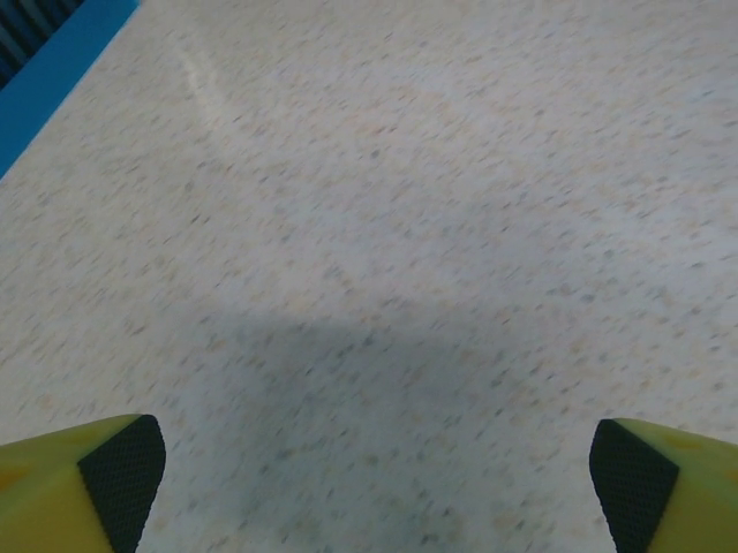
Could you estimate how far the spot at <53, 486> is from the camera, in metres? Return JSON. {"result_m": 0.064}
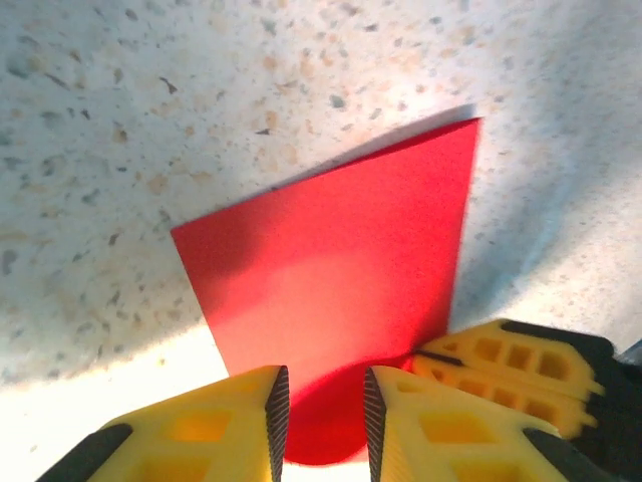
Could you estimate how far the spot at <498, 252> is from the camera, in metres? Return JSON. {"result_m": 0.173}
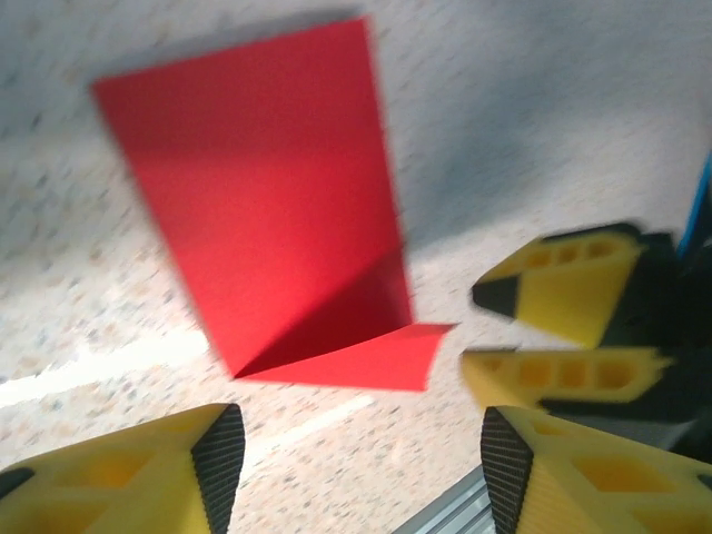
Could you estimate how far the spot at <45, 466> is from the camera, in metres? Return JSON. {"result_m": 0.064}
